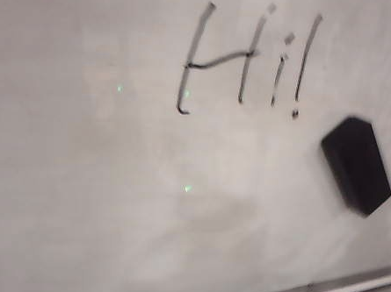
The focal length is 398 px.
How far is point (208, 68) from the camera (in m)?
0.339
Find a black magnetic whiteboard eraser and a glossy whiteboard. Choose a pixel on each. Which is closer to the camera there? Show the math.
Black magnetic whiteboard eraser: pixel (357, 165), depth ≈ 44.4 cm
Glossy whiteboard: pixel (59, 176), depth ≈ 32.0 cm
Comparison: 32.0 < 44.4
Answer: glossy whiteboard
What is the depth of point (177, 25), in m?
0.313
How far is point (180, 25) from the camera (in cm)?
31.4
